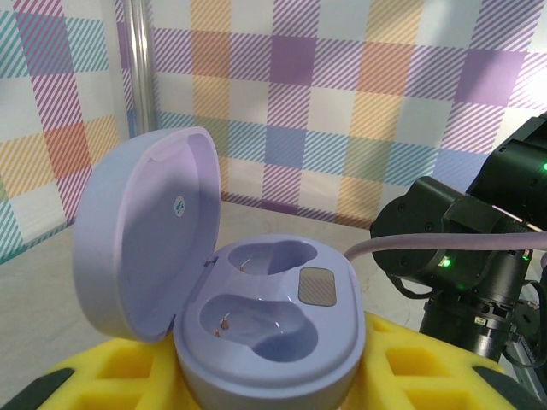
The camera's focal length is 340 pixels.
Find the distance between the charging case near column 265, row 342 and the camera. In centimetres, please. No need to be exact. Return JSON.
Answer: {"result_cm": 7}
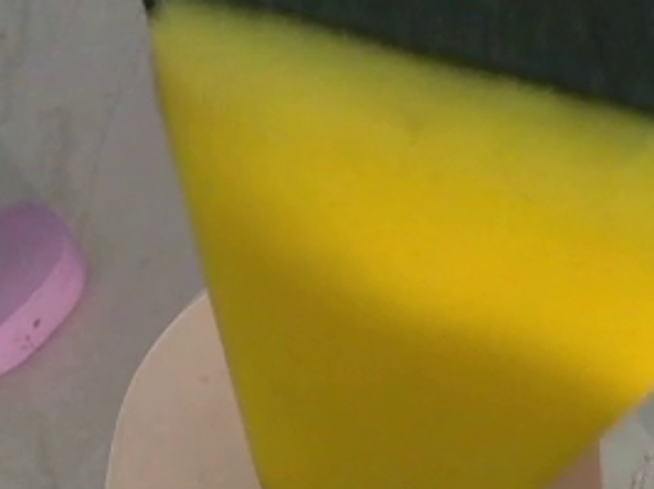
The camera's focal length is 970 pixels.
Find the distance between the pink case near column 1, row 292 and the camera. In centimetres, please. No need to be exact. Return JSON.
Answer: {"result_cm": 30}
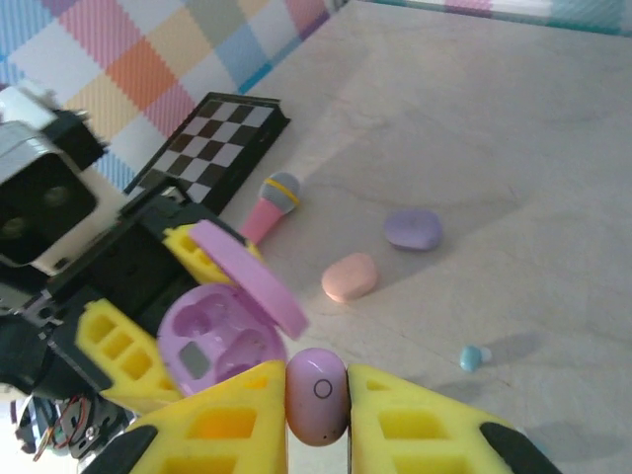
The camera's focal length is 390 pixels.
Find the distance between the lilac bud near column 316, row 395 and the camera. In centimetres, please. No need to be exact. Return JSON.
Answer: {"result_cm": 8}
